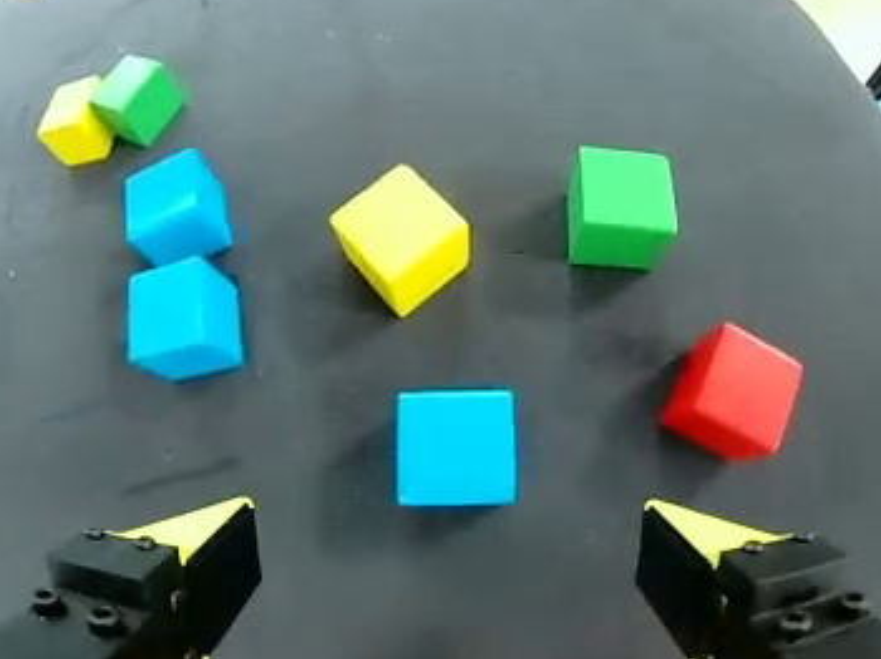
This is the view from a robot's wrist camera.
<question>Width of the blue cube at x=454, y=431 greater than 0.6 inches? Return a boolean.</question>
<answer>True</answer>
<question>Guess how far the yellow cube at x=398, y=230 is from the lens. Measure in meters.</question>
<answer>Roughly 0.155 meters.</answer>
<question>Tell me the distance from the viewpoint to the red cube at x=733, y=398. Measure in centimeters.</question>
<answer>About 13.3 centimeters.</answer>
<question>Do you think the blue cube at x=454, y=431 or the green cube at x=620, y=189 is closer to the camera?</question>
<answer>The blue cube is the nearer one.</answer>
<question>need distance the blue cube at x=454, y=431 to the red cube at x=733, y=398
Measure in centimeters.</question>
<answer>Straight line: 7.9 centimeters.</answer>
